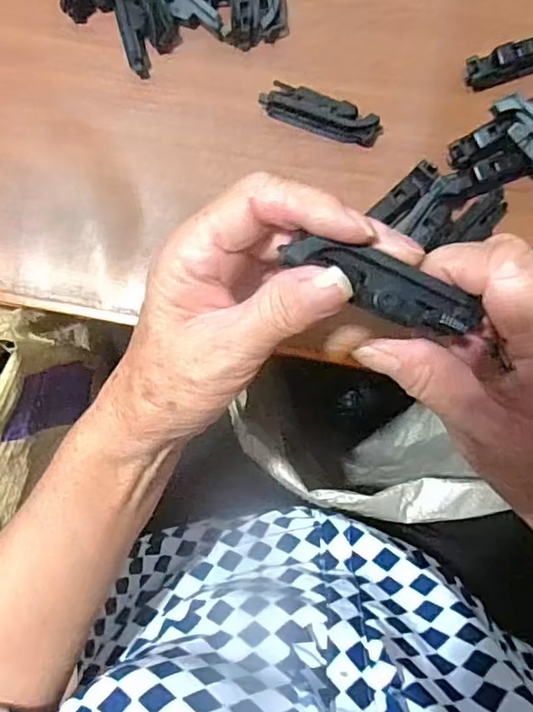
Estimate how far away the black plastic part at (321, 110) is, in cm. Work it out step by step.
Edge pixels: (261, 93), (380, 135)
Physical size ≈ 8.0 cm
Size in pixels = √((380 − 261)² + (135 − 93)²) = 126 px
Focal length ≈ 570 px
Distance from the camera = focal length × physical size / size in pixels = 570 × 8.0 / 126 = 36.2 cm
